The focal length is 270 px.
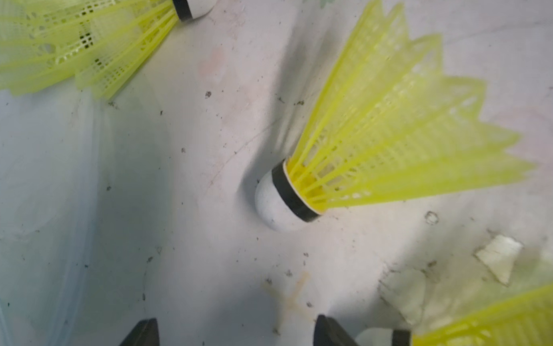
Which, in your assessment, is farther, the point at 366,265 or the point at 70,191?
the point at 70,191

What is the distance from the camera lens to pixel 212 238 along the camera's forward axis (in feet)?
0.45

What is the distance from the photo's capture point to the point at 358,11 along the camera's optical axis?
0.401ft

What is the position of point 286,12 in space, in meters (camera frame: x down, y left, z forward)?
(-0.071, -0.004, 0.127)

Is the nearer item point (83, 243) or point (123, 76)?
point (123, 76)

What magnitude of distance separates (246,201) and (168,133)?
5.6 cm

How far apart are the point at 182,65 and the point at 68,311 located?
163mm

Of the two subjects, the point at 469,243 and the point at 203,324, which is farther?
the point at 203,324

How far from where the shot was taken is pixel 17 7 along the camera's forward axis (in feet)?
0.36

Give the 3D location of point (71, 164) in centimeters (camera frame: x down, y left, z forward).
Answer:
(-0.5, 13.1, 15.3)

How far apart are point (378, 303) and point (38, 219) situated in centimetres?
20.8

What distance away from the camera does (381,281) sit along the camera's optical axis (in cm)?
12.5

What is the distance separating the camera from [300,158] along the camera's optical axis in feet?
0.35

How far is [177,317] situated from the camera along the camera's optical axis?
143 mm

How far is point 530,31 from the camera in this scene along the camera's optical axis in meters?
0.11

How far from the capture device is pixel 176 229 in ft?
0.46

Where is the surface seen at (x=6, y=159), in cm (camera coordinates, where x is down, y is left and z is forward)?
(-0.9, 19.3, 16.4)

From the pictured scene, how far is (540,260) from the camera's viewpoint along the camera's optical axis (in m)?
0.12

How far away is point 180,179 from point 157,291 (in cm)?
6.2

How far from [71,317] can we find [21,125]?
0.13m
